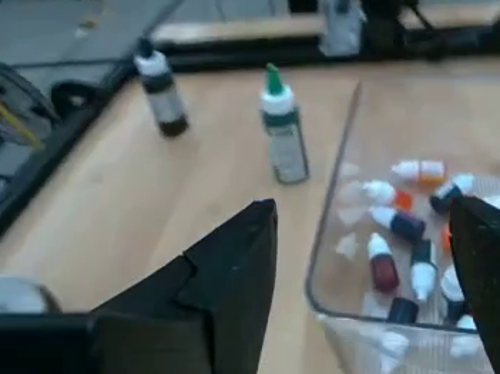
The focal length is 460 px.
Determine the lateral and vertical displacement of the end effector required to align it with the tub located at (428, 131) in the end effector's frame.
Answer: 10.7 centimeters right, 11.6 centimeters down
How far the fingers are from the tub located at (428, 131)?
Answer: about 39.8 centimeters
